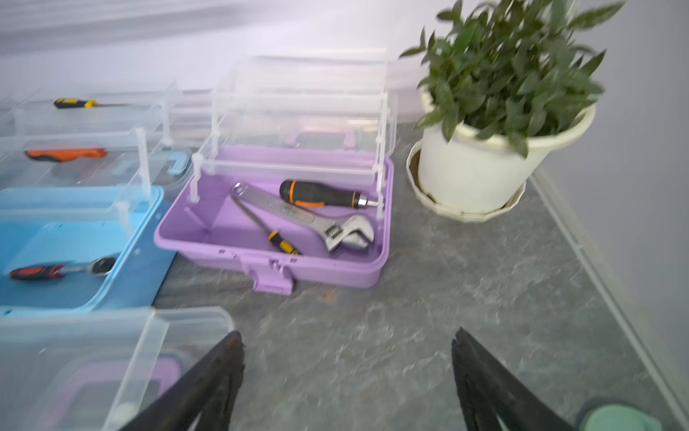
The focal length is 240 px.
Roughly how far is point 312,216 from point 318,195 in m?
0.03

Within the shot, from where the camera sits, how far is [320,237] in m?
0.34

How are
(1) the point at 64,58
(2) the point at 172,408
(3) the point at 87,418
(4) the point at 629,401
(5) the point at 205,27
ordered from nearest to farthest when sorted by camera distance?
1. (2) the point at 172,408
2. (4) the point at 629,401
3. (3) the point at 87,418
4. (5) the point at 205,27
5. (1) the point at 64,58

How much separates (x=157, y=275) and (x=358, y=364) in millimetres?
271

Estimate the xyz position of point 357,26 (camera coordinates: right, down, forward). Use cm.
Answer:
(1.8, -25.5, 35.9)

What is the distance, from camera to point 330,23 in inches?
13.95

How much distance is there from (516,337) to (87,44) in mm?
688

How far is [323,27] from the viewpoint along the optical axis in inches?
14.02

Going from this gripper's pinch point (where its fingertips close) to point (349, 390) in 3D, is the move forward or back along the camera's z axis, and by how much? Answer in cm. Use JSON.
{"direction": "forward", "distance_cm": 14.6}

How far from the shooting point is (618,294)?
272 millimetres

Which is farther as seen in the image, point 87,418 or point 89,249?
point 89,249

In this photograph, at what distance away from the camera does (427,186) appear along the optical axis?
1.115 feet

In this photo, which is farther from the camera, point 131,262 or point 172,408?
point 131,262

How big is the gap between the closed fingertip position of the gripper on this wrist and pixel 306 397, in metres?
0.20

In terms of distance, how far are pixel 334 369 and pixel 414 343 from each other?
0.09m

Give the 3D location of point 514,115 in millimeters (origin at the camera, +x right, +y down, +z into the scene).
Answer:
(150, -79, 214)

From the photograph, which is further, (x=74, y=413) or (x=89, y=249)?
(x=89, y=249)

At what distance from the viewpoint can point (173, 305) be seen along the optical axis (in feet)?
1.01

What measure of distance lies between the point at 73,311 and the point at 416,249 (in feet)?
1.21

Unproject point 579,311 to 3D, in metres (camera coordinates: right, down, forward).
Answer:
(0.258, 0.104, 0.265)

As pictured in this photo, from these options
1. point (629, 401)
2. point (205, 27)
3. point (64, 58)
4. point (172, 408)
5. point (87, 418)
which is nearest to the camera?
point (172, 408)

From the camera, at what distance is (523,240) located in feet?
1.03

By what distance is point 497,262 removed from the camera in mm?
302

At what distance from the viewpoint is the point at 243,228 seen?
0.36 metres

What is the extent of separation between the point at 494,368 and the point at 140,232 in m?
0.35

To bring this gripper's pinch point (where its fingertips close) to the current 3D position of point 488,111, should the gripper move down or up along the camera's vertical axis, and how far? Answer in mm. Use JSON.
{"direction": "up", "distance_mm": 138}

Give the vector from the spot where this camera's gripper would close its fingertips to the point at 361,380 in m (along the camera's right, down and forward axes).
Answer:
(0.016, 0.110, 0.150)
